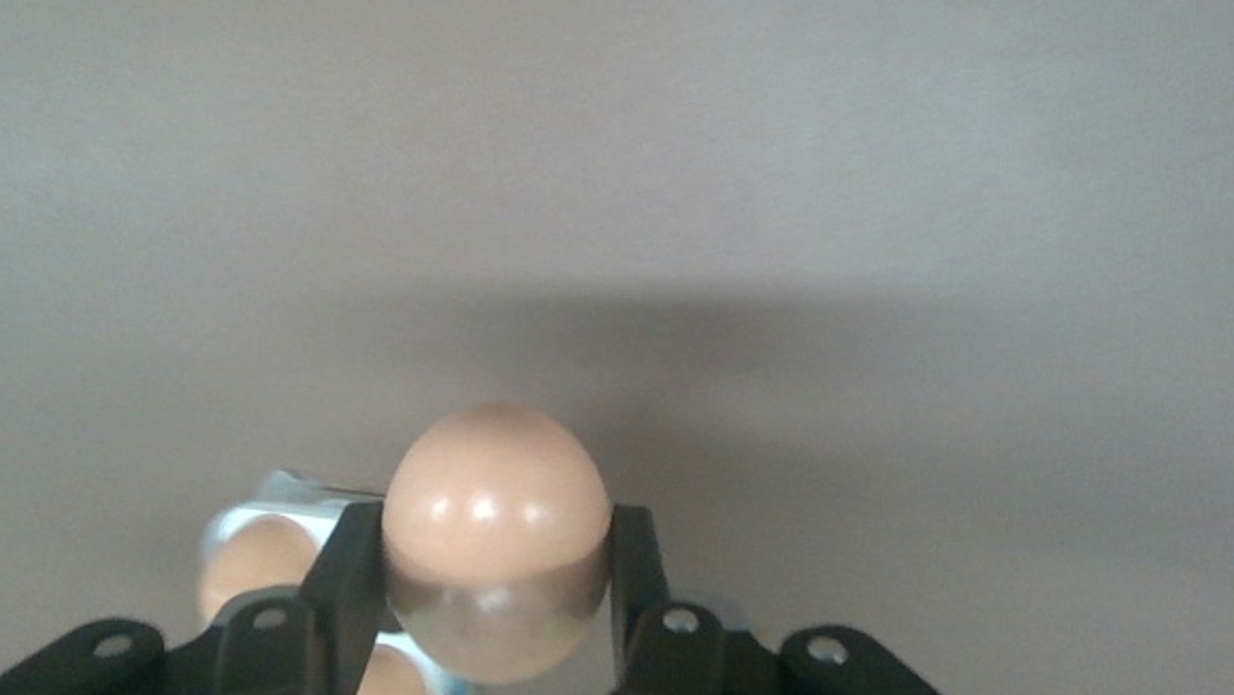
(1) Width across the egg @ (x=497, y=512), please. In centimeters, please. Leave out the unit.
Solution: 3.8
